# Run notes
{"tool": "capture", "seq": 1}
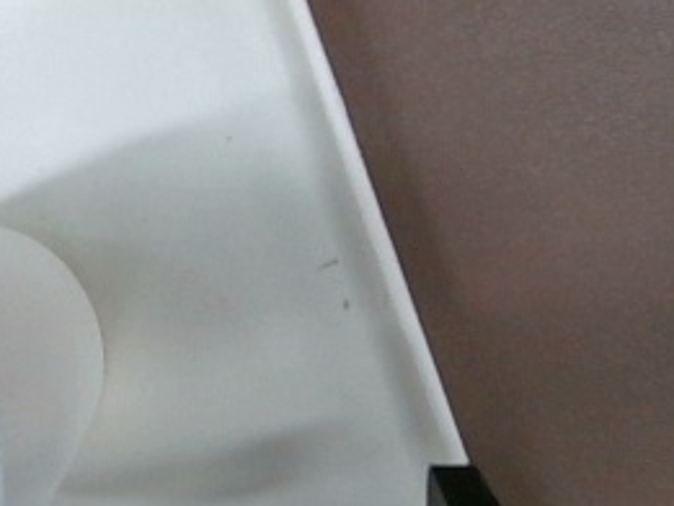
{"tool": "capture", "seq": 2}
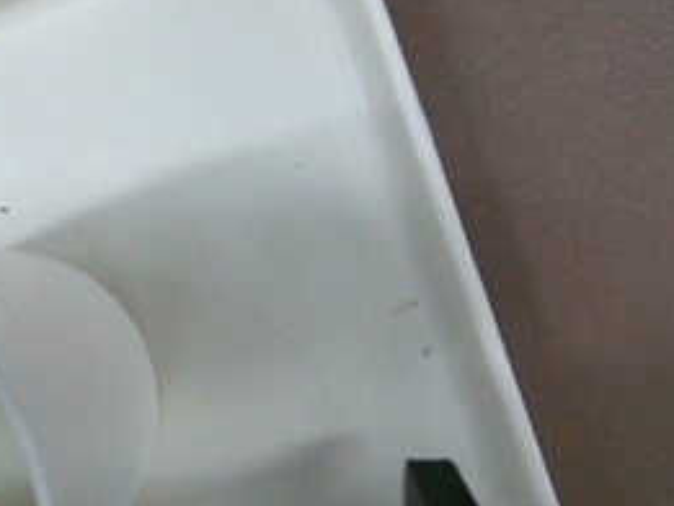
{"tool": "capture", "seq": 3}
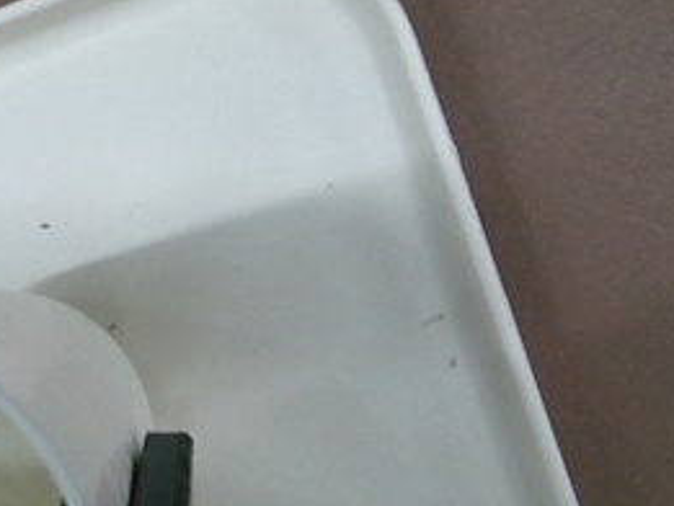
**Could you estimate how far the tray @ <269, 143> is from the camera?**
Around 7.9 inches

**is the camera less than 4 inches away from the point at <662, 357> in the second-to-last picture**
No

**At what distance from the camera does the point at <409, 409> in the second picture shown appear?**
Around 7.6 inches

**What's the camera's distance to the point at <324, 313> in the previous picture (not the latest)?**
Around 7.6 inches

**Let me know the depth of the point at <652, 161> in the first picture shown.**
Around 8.0 inches

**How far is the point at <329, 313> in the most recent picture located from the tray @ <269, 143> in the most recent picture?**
Around 1.4 inches

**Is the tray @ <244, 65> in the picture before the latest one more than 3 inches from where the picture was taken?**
Yes

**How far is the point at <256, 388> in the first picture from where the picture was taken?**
Around 8.3 inches

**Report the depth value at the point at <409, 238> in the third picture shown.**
Around 7.8 inches

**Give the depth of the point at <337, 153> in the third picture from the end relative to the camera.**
Around 7.9 inches

